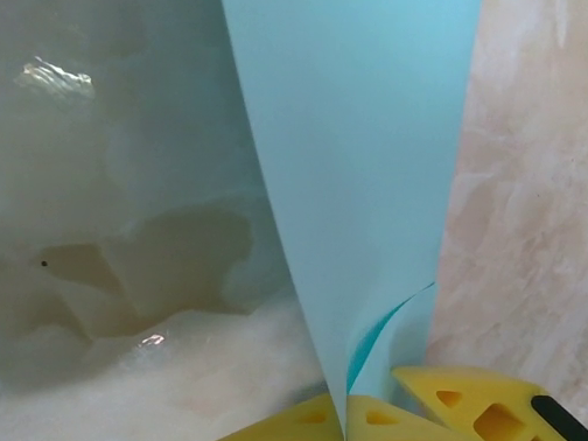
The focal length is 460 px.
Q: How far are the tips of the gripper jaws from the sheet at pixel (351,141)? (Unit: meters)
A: 0.061 m
